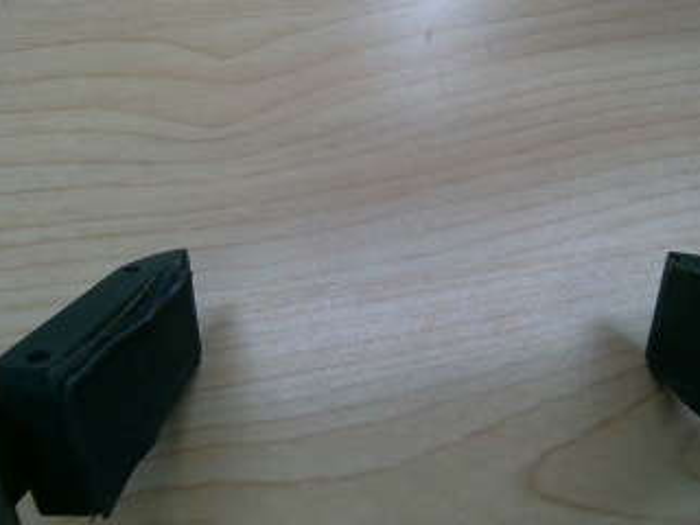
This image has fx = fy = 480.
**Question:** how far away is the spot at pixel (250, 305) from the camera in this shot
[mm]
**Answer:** Approx. 103mm

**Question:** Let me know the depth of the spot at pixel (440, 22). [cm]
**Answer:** Approx. 13.7cm

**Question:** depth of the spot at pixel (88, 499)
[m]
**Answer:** Approx. 0.063m

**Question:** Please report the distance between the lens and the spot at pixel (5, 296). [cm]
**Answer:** Approx. 10.7cm

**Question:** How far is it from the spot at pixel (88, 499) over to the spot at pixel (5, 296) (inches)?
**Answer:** Approx. 2.6in

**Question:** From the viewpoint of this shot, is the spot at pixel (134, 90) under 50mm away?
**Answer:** No

